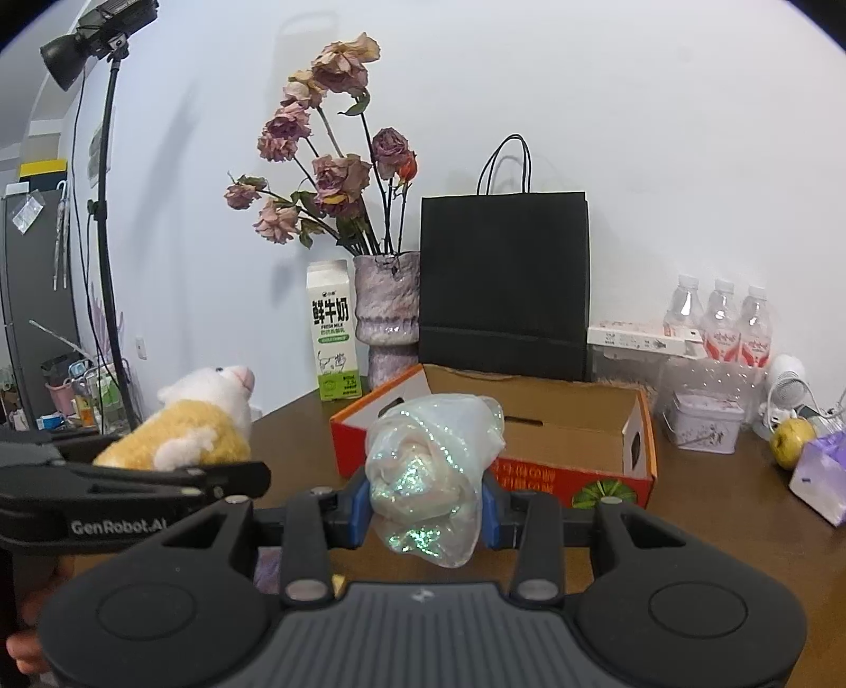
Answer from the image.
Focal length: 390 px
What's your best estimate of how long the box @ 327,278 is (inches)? 9.3
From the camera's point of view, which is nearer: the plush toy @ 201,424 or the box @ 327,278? plush toy
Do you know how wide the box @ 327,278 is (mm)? 72
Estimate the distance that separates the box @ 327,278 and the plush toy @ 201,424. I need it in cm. 49.9
